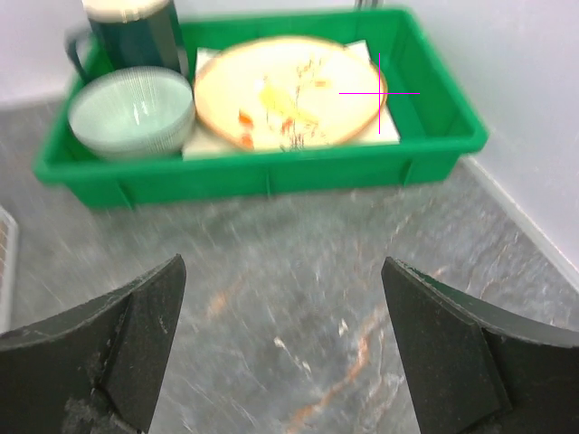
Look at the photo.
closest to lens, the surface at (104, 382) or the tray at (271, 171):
The surface at (104, 382).
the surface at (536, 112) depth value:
312mm.
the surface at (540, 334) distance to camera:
70mm.
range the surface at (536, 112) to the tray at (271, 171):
242mm.
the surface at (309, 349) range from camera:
251mm.
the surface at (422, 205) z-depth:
325mm.
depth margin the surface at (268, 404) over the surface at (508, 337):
162mm.
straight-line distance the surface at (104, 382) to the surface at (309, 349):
185mm.
